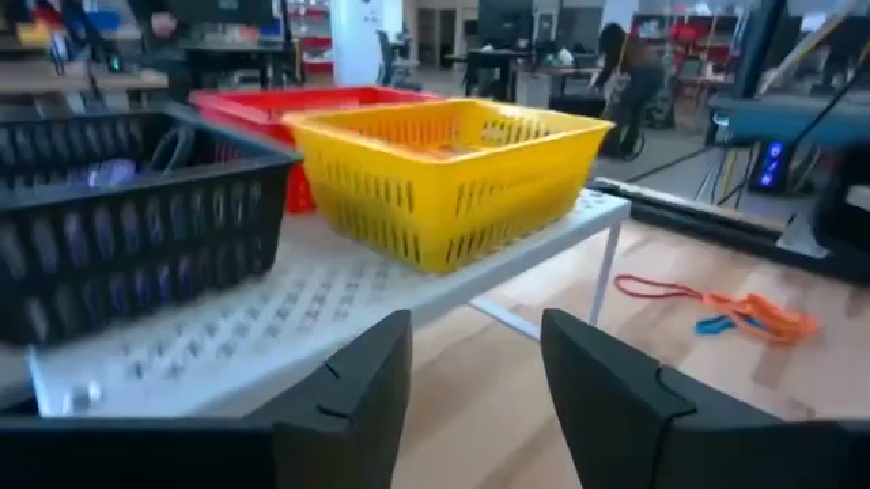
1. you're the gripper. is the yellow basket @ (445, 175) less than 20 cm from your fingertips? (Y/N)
Y
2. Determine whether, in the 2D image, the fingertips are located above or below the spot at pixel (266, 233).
The fingertips appear below the spot at pixel (266, 233) in the 2D image.
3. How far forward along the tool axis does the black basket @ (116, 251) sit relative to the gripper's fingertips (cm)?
Around 4 cm to go.
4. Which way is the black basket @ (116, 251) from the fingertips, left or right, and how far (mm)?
Just about 115 mm to the left.
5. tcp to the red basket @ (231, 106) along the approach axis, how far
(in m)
0.20 m in the pointing direction.
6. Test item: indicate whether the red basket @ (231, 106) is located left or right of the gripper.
Left, that's it.
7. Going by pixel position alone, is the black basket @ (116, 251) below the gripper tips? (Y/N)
N.
